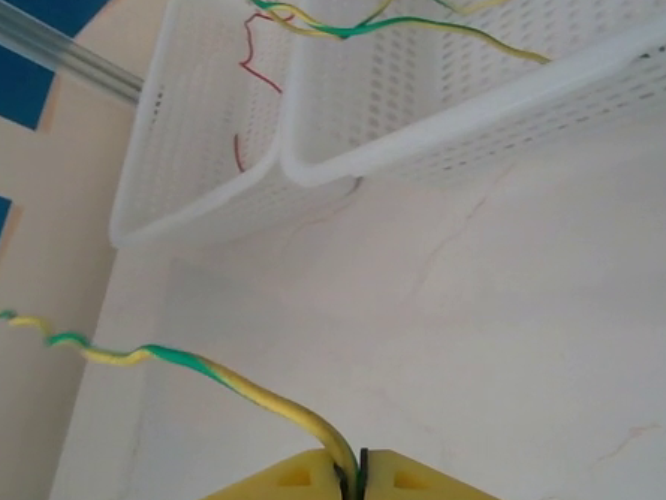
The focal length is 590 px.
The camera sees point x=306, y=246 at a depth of 50 centimetres.
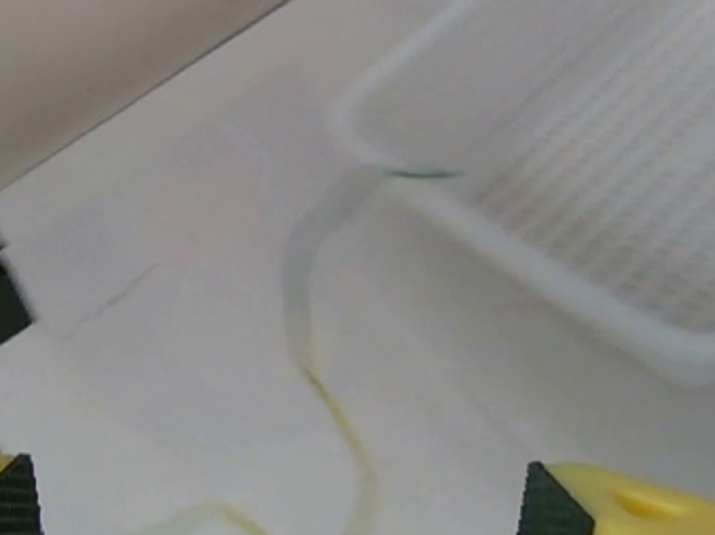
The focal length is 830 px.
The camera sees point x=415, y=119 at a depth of 51 centimetres.
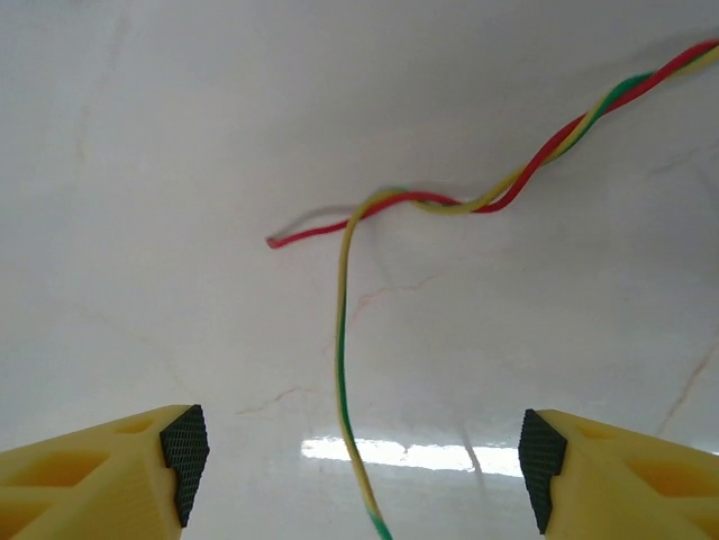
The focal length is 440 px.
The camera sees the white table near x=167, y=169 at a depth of 19 centimetres.
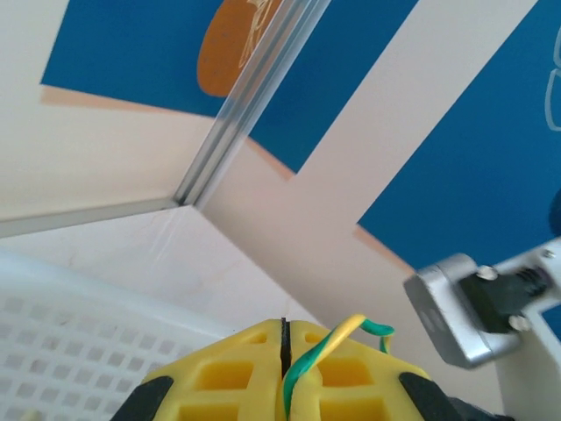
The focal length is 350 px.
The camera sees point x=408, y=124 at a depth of 44 centimetres.
